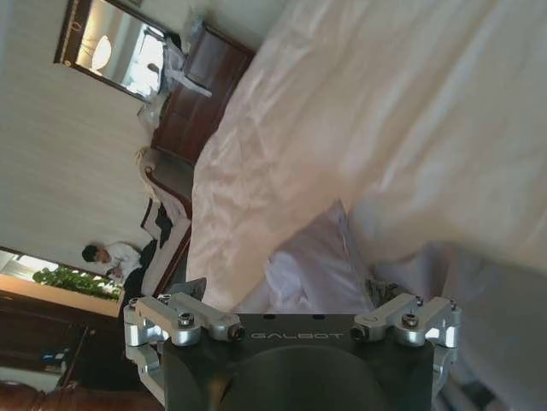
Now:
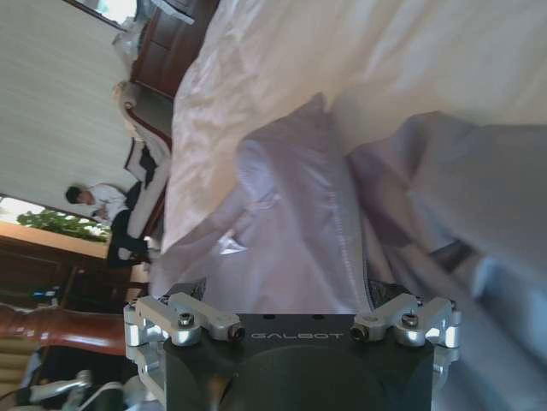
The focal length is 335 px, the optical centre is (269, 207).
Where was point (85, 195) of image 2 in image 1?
[102, 253]
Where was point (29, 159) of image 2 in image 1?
[51, 219]
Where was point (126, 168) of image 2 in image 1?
[142, 227]
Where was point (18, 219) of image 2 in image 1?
[34, 276]
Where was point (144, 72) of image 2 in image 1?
[165, 139]
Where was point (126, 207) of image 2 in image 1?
[140, 265]
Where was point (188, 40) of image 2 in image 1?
[206, 111]
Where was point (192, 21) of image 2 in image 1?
[210, 94]
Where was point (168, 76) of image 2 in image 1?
[186, 142]
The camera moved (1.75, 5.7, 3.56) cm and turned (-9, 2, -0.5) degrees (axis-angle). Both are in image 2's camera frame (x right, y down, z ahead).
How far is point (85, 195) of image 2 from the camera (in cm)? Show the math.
In image 1: (102, 253)
Lens distortion: small
Corrected for the turn = (102, 253) rotated by (9, -2, 0.5) degrees = (89, 199)
Shift in x = 89 - 85 = 4 px, too small to triangulate
Depth by eye: about 394.8 cm
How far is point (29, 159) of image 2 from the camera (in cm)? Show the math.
In image 1: (51, 219)
Lens distortion: small
Corrected for the turn = (51, 219) rotated by (9, -2, 0.5) degrees = (32, 164)
Shift in y = 164 - 159 = 5 px, too small to triangulate
Depth by eye: about 372.7 cm
